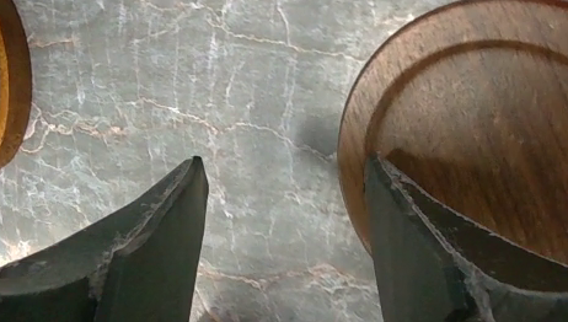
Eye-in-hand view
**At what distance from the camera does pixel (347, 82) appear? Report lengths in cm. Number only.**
16.0

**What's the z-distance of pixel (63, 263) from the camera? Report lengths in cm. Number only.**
7.9

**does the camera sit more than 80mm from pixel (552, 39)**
yes

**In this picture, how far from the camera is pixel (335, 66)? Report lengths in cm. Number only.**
16.1

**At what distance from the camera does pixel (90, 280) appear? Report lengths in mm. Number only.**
70

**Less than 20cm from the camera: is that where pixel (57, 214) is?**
no

